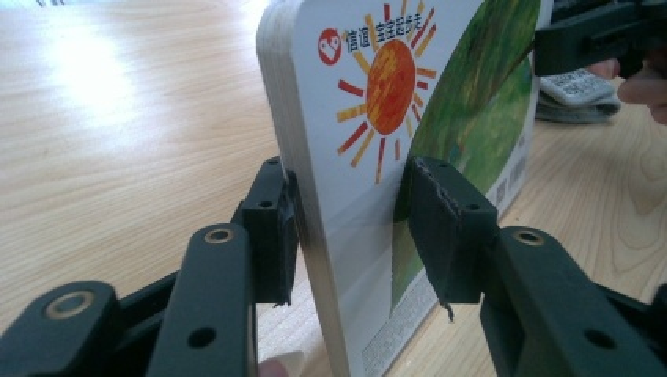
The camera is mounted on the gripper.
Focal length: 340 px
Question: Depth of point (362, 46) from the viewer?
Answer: about 0.079 meters

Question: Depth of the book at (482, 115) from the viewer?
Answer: about 0.141 meters

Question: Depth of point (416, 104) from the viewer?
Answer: about 0.099 meters

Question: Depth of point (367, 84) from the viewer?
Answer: about 0.083 meters

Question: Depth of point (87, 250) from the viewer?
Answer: about 0.151 meters

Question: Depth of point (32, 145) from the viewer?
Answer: about 0.193 meters

